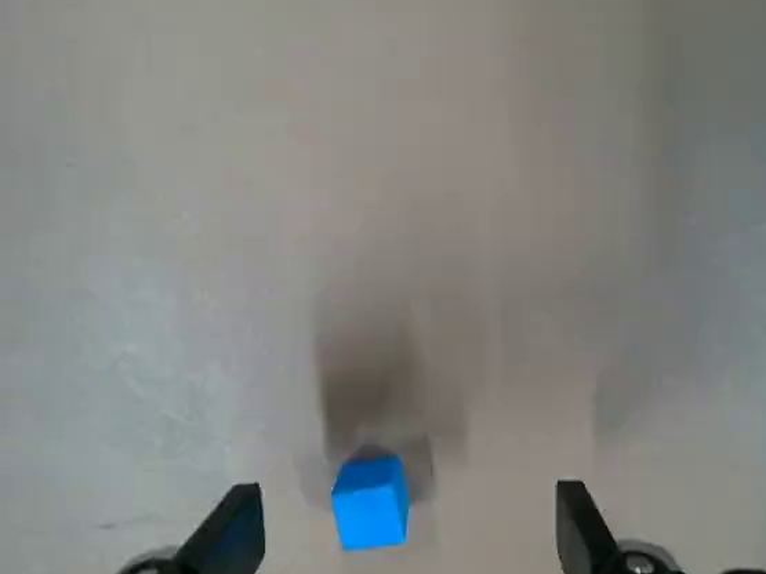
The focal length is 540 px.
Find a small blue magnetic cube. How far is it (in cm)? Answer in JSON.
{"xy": [369, 496], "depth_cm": 15.7}
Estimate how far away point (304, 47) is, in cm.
15.7
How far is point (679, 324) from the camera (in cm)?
17.5
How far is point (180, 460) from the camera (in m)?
0.177
